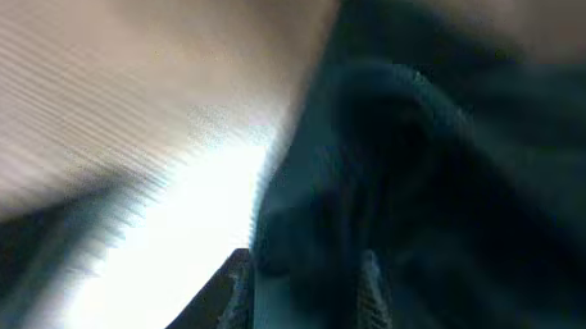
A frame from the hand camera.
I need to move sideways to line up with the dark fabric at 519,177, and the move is ten centimetres right.
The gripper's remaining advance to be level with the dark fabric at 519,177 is ten centimetres.
